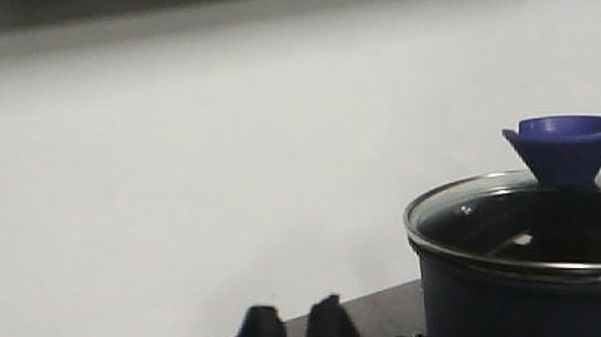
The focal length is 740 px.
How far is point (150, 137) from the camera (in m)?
0.578
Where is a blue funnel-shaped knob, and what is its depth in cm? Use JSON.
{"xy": [565, 146], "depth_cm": 35.7}
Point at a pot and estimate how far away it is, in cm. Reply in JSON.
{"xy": [585, 319], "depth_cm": 31.3}
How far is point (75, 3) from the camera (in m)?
0.541
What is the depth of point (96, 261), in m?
0.576
